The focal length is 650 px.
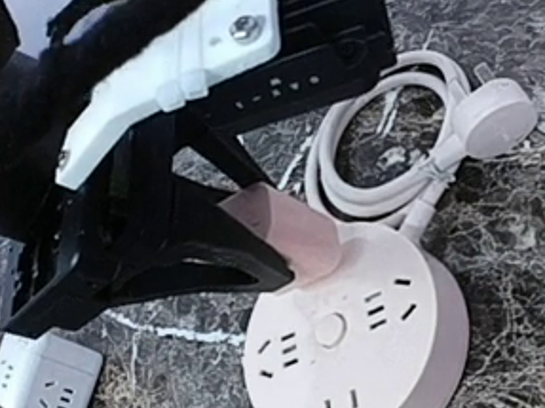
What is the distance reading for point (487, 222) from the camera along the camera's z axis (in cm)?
27.3

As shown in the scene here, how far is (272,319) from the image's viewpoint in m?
0.293

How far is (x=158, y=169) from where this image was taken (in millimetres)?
191

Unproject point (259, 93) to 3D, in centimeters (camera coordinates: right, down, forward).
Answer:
(-0.3, -2.8, 16.2)

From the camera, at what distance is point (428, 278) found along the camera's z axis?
0.811 feet

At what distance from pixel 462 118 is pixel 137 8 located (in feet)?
0.645

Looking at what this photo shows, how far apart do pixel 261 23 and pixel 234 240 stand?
8.0 cm

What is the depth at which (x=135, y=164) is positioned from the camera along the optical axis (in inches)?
7.40

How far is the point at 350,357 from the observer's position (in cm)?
25.5

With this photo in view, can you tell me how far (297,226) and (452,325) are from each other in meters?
0.072

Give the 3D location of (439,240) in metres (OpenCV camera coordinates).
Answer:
(0.075, 0.016, 0.286)

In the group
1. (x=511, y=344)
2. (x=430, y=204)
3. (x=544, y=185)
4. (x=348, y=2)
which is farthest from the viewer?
(x=430, y=204)

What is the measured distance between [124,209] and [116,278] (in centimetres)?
1.9

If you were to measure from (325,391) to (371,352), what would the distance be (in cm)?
2.6

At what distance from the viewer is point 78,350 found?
41.0 cm

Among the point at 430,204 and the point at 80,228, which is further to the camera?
the point at 430,204

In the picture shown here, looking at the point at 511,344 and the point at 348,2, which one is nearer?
the point at 348,2

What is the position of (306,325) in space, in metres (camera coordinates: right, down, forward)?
(0.014, 0.052, 0.278)

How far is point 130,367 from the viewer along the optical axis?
40.2 cm

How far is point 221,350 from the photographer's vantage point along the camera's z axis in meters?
0.351

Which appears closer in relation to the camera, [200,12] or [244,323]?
[200,12]

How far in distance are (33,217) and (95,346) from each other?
0.276 metres

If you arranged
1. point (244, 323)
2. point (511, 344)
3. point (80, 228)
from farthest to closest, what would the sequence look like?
point (244, 323), point (511, 344), point (80, 228)
